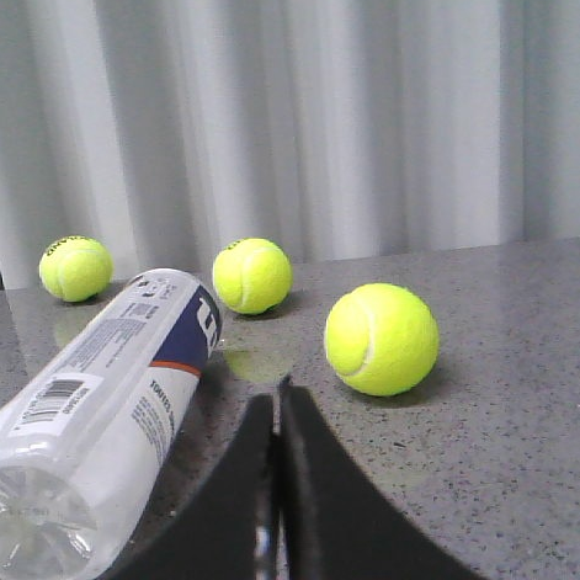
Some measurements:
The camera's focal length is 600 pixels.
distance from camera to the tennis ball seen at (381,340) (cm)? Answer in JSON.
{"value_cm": 33.7}
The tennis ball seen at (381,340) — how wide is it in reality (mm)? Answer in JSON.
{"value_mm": 66}
